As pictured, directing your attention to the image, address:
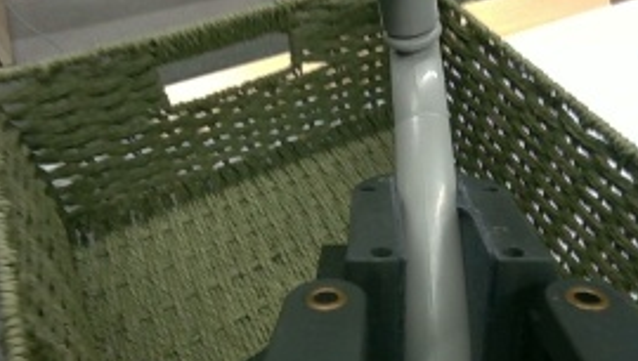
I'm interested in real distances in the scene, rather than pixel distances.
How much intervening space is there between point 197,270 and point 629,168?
0.245 metres

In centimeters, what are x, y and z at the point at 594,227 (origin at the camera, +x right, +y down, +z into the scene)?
(14.5, 2.5, 25.4)

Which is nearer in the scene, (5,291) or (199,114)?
(5,291)

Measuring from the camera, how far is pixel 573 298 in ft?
0.226

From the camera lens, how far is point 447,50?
32.2cm

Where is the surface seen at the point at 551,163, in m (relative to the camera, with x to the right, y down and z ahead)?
(0.128, -0.009, 0.269)

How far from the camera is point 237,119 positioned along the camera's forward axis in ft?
1.144

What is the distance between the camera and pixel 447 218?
97mm

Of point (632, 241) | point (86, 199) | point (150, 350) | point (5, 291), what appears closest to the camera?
point (5, 291)

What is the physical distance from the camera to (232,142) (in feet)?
1.176

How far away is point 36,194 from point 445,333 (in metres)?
0.256

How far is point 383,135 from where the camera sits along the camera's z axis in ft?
1.295

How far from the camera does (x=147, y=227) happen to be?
344mm

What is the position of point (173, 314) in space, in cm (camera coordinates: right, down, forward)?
(-8.1, 7.6, 30.2)

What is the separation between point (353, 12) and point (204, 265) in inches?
7.34

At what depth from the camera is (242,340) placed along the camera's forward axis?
0.290 m

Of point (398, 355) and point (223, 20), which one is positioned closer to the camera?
point (398, 355)

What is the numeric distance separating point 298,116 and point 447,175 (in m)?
0.271

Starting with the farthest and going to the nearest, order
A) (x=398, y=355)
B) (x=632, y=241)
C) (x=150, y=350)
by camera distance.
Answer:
(x=150, y=350)
(x=632, y=241)
(x=398, y=355)

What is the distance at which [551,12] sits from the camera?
549 mm

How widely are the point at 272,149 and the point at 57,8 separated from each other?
1756mm

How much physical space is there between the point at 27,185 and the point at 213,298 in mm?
112

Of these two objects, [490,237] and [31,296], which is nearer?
[490,237]
